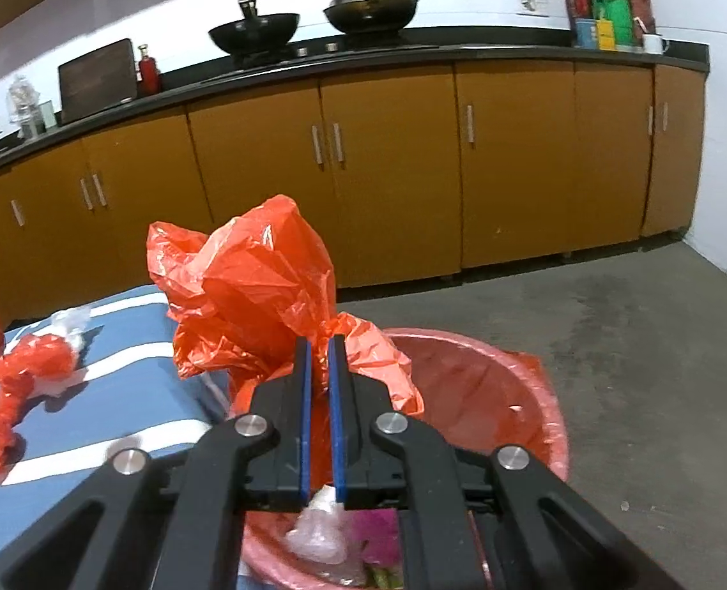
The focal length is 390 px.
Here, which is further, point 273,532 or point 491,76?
point 491,76

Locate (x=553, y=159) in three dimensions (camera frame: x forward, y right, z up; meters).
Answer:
(1.092, 0.615, 0.407)

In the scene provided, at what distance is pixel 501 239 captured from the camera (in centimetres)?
123.9

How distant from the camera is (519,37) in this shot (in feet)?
4.345

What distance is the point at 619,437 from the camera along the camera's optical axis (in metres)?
0.734

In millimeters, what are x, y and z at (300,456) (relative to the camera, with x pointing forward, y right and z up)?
(73, -12, -32)

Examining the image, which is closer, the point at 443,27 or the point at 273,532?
the point at 273,532

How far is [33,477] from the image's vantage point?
24.1 centimetres

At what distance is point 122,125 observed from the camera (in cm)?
91.1

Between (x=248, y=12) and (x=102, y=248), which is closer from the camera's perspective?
(x=248, y=12)

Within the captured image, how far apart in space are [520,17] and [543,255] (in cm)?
103.2

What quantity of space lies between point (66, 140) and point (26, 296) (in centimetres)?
75.6

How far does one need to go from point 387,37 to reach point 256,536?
52.23 inches

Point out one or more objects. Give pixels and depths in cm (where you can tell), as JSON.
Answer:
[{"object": "concrete floor", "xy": [673, 347]}, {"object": "red bin", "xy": [501, 378], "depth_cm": 35.0}]

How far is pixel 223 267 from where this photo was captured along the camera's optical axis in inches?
4.34

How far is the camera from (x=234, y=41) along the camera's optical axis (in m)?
0.997

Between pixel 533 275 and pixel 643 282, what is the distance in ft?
1.470

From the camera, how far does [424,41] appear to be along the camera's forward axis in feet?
4.352
